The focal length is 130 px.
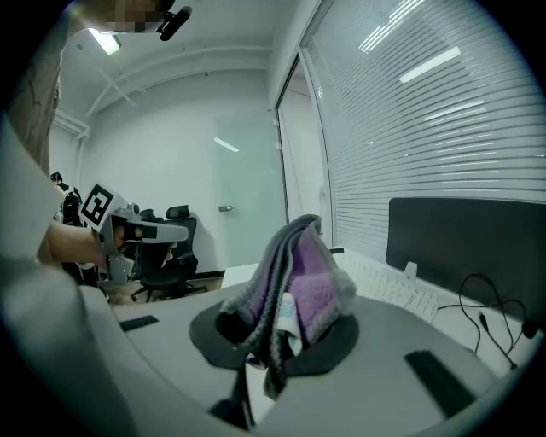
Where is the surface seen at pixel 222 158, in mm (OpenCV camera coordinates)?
(-720, -798, 1599)

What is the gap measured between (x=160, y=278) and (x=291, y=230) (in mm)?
1547

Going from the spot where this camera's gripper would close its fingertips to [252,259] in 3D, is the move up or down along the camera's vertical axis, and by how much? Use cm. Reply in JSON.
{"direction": "down", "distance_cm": 56.2}

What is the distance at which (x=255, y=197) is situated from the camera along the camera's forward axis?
5.613 ft

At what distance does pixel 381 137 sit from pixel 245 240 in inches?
69.00

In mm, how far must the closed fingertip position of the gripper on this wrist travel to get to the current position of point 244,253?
1811

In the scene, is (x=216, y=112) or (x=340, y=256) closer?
(x=340, y=256)

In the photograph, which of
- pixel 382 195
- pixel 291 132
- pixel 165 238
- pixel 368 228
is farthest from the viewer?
pixel 291 132

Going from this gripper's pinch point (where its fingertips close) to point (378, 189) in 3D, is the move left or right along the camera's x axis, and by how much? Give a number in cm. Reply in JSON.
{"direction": "right", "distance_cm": 42.4}

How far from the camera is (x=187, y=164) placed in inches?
60.37

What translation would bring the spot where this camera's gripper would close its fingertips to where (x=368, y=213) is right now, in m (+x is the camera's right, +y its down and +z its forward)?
(0.418, -0.067, 0.394)

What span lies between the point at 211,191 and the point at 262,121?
4.027 ft

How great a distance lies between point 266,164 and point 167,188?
146.1 cm

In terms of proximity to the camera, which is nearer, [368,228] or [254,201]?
[368,228]

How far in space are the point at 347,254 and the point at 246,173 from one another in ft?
5.007

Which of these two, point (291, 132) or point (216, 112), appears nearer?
point (216, 112)

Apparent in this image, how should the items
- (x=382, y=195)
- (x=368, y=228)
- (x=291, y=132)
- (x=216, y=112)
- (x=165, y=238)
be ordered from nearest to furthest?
(x=165, y=238) < (x=382, y=195) < (x=368, y=228) < (x=216, y=112) < (x=291, y=132)

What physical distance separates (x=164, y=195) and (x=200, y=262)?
1.114 meters

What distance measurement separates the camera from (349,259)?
0.498 m

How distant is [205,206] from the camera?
1646 millimetres

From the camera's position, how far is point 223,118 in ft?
5.015

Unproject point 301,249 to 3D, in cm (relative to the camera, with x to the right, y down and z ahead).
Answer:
(2.2, 2.7, 10.5)

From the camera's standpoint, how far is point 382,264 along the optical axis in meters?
0.410

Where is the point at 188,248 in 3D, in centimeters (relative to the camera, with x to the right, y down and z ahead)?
(-104.5, 38.3, 135.7)

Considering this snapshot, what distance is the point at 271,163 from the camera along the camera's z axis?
1670 mm

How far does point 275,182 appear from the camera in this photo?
67.03 inches

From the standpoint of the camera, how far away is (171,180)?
4.961 ft
